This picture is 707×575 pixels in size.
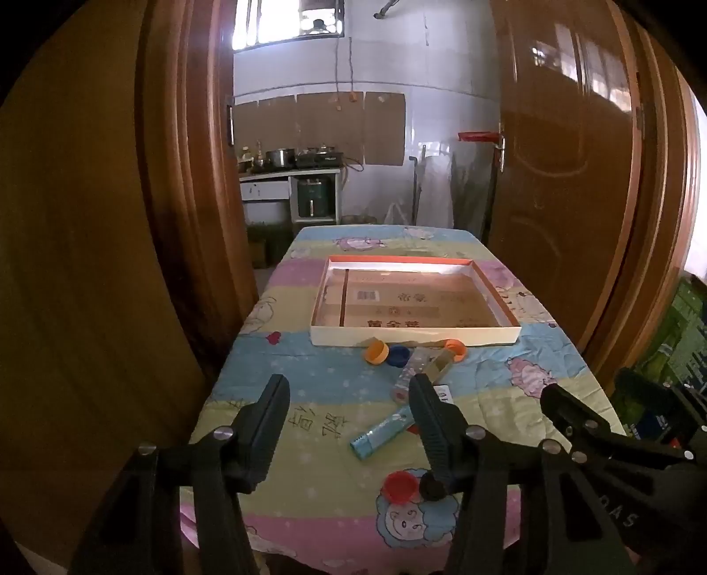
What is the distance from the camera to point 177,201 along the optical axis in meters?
0.248

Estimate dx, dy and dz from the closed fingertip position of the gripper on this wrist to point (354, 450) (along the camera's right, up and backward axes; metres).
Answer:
(0.003, -0.095, -0.097)

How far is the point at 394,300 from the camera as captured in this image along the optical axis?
441mm

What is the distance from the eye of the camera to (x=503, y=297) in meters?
0.459

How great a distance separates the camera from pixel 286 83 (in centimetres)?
161.9

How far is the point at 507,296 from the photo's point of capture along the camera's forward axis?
463 millimetres

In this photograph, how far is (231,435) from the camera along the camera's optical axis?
0.072m

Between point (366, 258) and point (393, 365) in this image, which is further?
point (366, 258)

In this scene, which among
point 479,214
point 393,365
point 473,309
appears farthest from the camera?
point 479,214

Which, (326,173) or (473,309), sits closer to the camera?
(473,309)

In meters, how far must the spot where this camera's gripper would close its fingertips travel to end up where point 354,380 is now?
0.184

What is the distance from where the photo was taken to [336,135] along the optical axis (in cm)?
188.9

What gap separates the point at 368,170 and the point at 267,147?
0.890m

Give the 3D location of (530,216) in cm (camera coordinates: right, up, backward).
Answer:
(67.5, 35.1, -81.2)

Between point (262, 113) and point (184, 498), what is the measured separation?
2.492 meters

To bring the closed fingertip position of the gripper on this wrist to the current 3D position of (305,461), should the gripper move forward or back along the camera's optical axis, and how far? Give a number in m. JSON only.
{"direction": "forward", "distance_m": 0.091}

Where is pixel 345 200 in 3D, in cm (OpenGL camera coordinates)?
(-4.3, 91.5, -215.5)

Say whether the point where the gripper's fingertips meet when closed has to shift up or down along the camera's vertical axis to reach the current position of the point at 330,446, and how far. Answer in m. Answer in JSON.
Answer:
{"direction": "down", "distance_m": 0.096}

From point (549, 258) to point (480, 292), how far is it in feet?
1.681

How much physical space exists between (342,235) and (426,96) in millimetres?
1927

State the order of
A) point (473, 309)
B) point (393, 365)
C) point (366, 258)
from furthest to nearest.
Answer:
point (366, 258)
point (473, 309)
point (393, 365)

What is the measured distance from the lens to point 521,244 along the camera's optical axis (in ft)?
2.968

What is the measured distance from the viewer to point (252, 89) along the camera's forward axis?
163.0cm

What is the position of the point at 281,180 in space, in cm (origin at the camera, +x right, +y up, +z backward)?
(-46.6, 86.5, -163.1)

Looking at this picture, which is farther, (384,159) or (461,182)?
(384,159)

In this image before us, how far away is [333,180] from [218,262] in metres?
1.658

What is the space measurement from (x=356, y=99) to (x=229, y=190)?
2072mm
